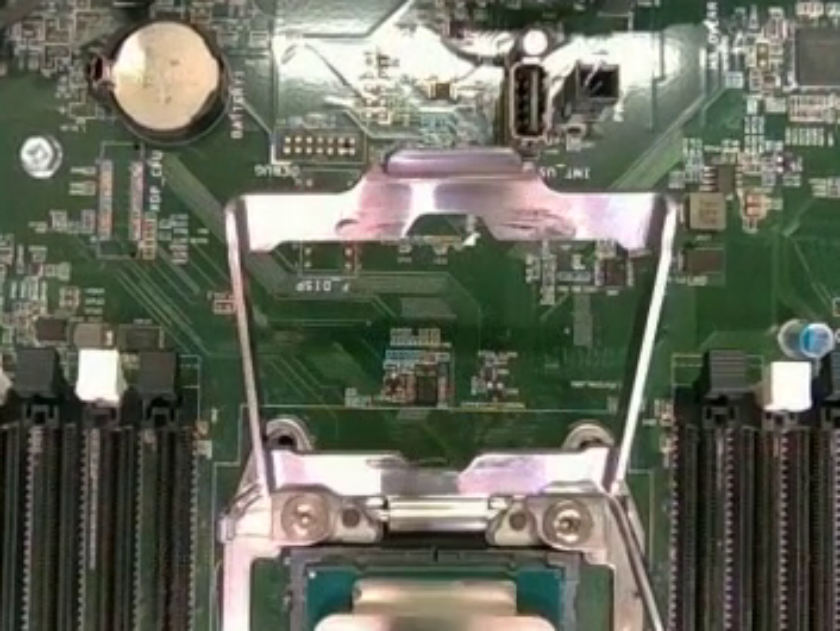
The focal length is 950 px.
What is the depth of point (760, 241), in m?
0.174
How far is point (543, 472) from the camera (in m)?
0.167
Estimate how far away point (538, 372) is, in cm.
17.3
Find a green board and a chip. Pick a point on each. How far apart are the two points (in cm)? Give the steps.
Green board: pixel (779, 108), depth: about 17.6 cm
Chip: pixel (822, 48), depth: about 17.6 cm
Gap across the image: about 1.4 cm
Depth gap = 17.6 - 17.6 = 0.0 cm
Total distance = sqrt(gap across the image^2 + depth gap^2) = sqrt(1.4^2 + 0.0^2) = 1.4 cm
